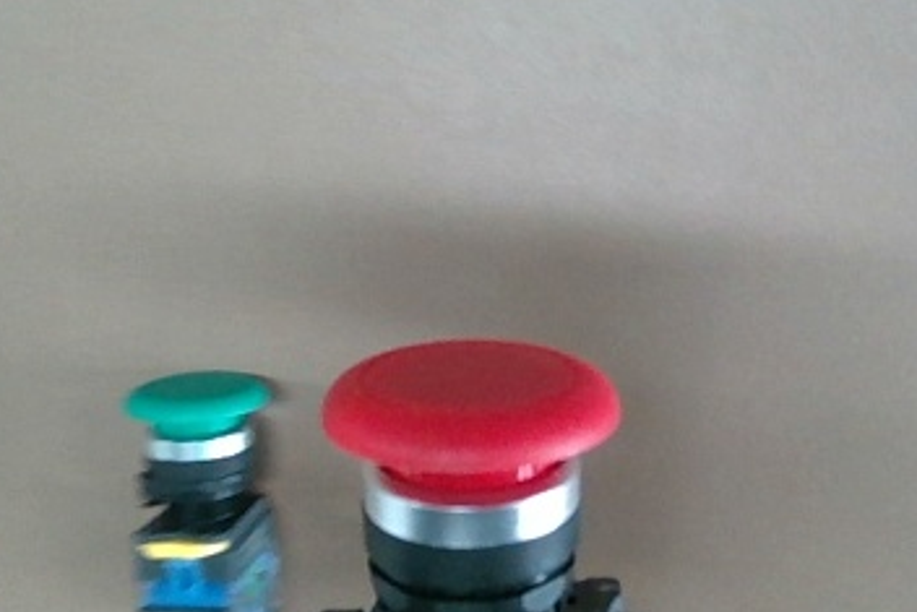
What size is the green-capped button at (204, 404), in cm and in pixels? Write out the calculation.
True span ≈ 3.7 cm
Edges: (126, 404), (264, 404)
Span in the image = 264 − 126 = 138 px
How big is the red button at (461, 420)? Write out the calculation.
True span ≈ 3.9 cm
Edges: (324, 420), (618, 420)
Span in the image = 618 − 324 = 294 px
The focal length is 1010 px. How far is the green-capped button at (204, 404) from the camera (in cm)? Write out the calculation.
Distance from the camera = focal length × true span ÷ span in the image = 1010 × 3.7 ÷ 138 = 27.1 cm
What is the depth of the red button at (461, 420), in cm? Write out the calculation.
Distance from the camera = focal length × true span ÷ span in the image = 1010 × 3.9 ÷ 294 = 13.4 cm
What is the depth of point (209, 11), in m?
0.286
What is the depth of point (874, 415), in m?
0.301
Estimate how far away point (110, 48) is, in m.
0.289
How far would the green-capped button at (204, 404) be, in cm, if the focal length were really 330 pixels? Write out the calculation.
Distance from the camera = focal length × true span ÷ span in the image = 330 × 3.7 ÷ 138 = 8.8 cm
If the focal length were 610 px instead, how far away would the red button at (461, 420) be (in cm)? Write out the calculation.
Distance from the camera = focal length × true span ÷ span in the image = 610 × 3.9 ÷ 294 = 8.1 cm
